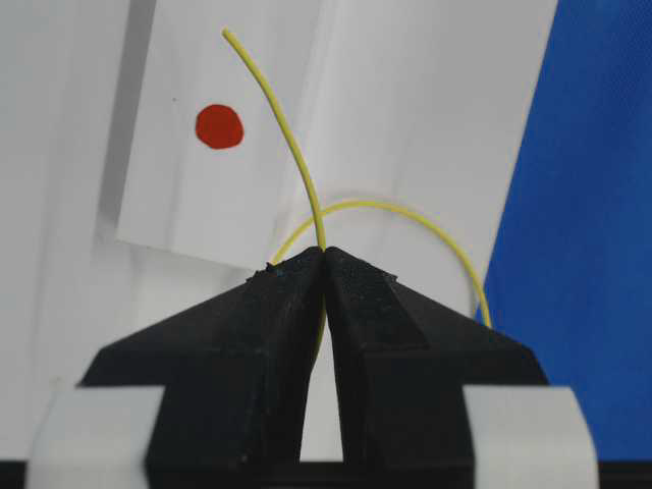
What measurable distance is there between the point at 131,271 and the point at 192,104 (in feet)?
0.231

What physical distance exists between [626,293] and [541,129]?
78 millimetres

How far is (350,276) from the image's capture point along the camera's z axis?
0.411ft

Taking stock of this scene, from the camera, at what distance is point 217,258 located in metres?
0.233

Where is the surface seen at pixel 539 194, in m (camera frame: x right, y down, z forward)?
(0.090, -0.018, 0.260)

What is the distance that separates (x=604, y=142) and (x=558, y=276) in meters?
0.057

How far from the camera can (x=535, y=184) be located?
259 mm

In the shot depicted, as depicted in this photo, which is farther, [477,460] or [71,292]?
[71,292]

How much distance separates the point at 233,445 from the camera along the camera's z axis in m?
0.063

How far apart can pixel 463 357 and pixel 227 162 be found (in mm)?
163

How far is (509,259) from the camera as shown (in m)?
0.264

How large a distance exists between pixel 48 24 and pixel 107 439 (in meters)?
0.206

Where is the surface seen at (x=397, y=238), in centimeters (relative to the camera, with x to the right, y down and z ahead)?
(3.3, 0.0, 25.5)

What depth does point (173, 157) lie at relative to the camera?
0.225 m

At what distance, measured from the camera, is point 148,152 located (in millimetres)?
224

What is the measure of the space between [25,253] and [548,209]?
20.5 centimetres

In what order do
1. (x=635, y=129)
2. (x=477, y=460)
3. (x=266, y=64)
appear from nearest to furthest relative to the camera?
(x=477, y=460)
(x=266, y=64)
(x=635, y=129)

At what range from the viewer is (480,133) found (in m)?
0.249

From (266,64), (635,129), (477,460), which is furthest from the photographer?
(635,129)

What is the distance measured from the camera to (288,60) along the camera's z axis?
223 millimetres

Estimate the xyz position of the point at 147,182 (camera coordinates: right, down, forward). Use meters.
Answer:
(-0.058, -0.020, 0.226)

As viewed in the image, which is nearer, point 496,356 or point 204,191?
point 496,356
